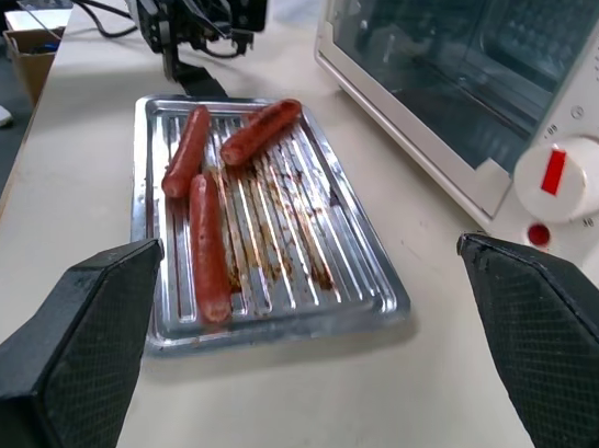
What is the Euclidean distance between pixel (1, 307) and pixel (174, 105), in inches? Roughly is fine. Tell me briefly.
roughly 8 in
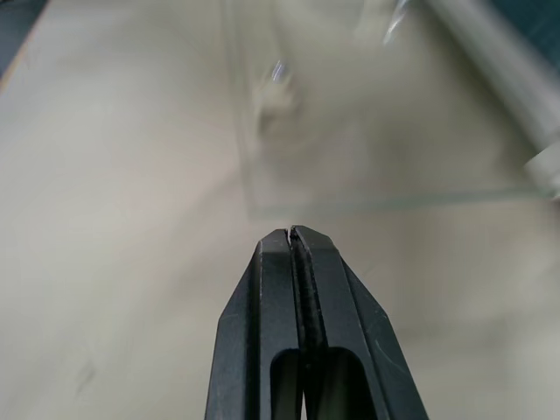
What is the Euclidean distance between pixel (306, 270) and pixel (87, 382), in inches? Roughly is fine. Tell me briefly.
roughly 4 in
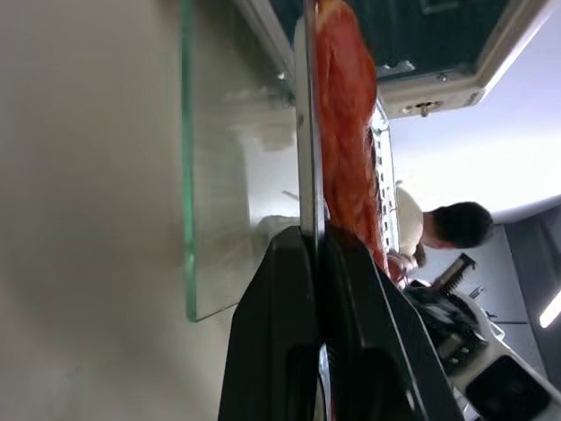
What is the Euclidean distance between pixel (479, 72) and pixel (343, 146), in inches? Roughly is fine. Tell me briefly.
roughly 10 in
